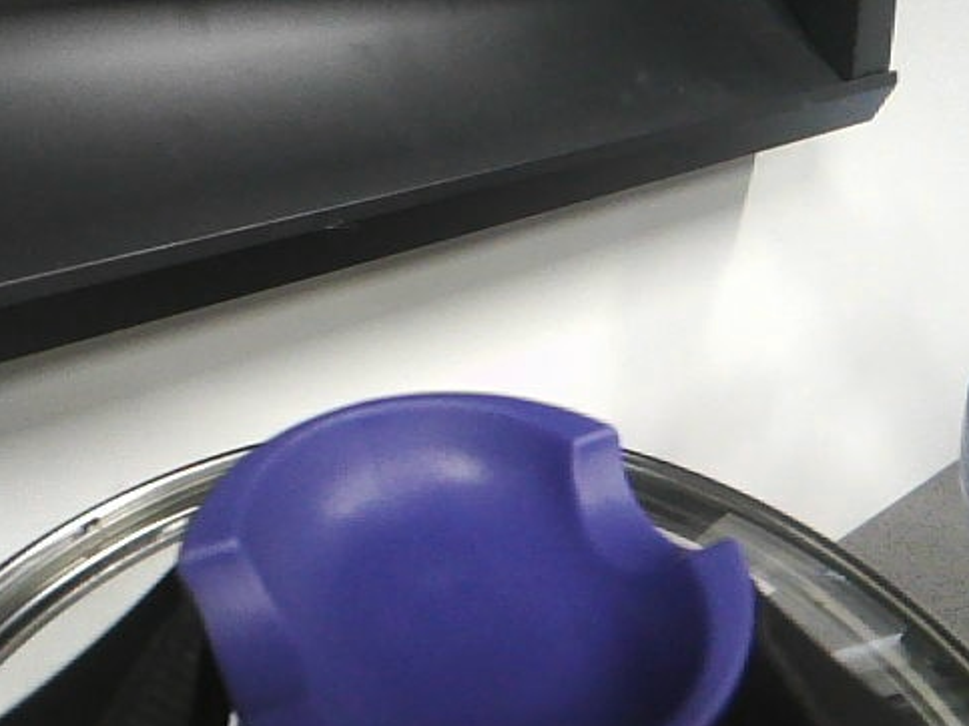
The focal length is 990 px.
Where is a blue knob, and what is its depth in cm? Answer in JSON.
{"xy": [474, 604], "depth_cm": 11.4}
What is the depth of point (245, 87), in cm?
31.1
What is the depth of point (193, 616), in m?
0.105
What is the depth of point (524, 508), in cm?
12.2
